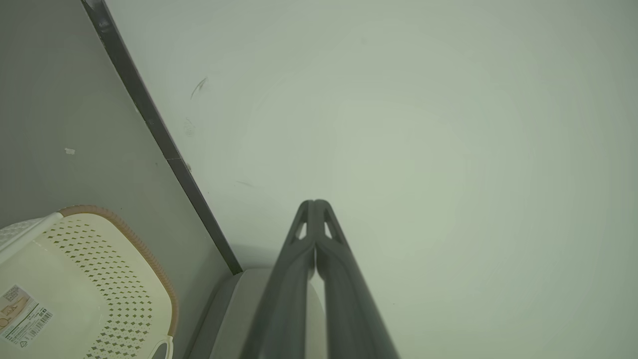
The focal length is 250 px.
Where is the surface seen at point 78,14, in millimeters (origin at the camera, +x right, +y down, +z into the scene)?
(-474, -312, 445)

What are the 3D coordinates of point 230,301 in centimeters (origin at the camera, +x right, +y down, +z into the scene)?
(-23.9, 34.8, 65.1)

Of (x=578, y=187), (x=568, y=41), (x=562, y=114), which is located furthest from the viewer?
(x=578, y=187)

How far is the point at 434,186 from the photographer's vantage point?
23.21 inches

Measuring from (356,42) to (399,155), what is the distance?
0.259 m

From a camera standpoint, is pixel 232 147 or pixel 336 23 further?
pixel 232 147

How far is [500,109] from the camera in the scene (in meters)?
0.475

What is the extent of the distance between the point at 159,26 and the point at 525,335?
1.243m

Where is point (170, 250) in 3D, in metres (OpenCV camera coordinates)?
(-0.395, 0.207, 0.640)

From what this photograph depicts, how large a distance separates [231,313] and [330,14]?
0.720 metres

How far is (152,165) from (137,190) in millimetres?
76

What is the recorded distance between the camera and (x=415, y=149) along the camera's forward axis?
0.546 metres

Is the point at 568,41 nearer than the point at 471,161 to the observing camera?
Yes

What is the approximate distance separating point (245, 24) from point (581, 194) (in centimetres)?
82.8

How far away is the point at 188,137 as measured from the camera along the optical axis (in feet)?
1.975

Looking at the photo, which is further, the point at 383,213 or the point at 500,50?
the point at 383,213

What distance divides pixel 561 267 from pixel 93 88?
1.227 meters

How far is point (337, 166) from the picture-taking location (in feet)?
1.988

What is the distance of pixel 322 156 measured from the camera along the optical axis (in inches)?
23.55

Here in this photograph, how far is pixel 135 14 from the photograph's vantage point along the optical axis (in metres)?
0.450

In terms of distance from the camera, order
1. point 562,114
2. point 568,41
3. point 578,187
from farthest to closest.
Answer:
point 578,187 > point 562,114 > point 568,41

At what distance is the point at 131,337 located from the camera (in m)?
0.391

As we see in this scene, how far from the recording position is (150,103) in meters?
0.557
